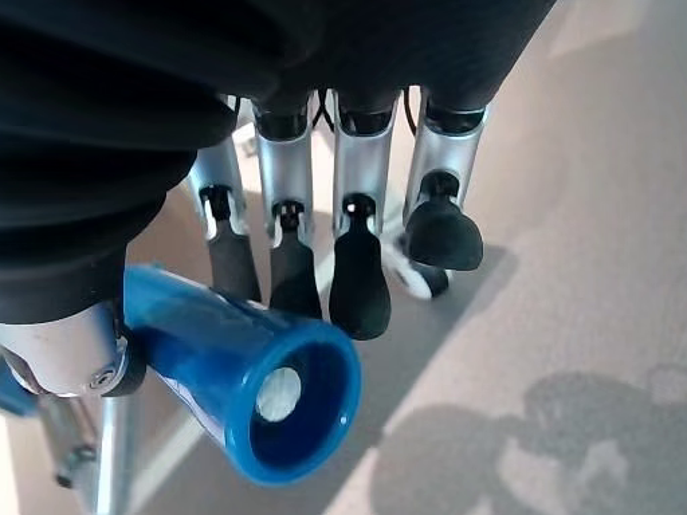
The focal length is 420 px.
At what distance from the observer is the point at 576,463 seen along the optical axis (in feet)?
1.501

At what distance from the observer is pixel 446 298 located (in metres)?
0.672

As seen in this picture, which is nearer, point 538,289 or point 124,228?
point 124,228

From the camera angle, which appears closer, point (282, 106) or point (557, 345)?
point (282, 106)

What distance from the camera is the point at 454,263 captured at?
0.455 ft

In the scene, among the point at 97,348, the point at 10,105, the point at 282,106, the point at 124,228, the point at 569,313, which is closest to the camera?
the point at 10,105

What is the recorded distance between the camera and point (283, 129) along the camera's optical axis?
0.460ft

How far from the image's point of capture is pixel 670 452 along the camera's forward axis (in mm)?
431

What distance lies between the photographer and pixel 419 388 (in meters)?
0.584

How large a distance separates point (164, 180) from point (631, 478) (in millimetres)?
530

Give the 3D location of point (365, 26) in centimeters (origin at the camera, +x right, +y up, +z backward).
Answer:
(0.4, 4.4, -8.8)

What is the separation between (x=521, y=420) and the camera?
20.05 inches

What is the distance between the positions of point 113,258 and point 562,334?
1.915 feet

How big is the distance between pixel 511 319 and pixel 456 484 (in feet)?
0.759

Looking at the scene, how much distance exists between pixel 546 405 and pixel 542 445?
1.92 inches

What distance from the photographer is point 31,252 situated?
6.7 cm

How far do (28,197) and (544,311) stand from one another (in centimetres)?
62.2

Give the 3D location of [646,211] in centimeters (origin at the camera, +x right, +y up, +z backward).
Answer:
(41.9, 6.2, -64.1)

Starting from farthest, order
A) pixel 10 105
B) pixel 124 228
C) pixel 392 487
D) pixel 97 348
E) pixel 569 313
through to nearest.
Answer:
pixel 569 313
pixel 392 487
pixel 97 348
pixel 124 228
pixel 10 105

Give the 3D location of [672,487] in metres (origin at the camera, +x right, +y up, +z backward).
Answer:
(0.312, -0.219, -0.411)

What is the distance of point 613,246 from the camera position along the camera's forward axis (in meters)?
0.621

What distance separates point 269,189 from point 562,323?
533 millimetres
